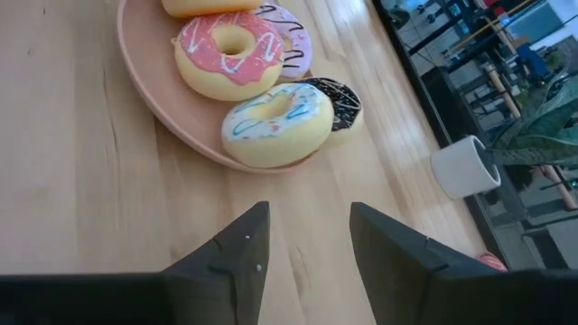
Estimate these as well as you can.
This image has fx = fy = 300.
Operator: The chocolate donut near (348, 112) and the pink donut near (274, 13): distance?
Robot: 11.8 centimeters
Operator: The white plant pot near (464, 177) is how far from the yellow donut near (277, 125)?
Robot: 43.1 centimeters
Operator: Order the yellow donut near (277, 125) and the white plant pot by distance to the camera: which is closest?
Robot: the yellow donut
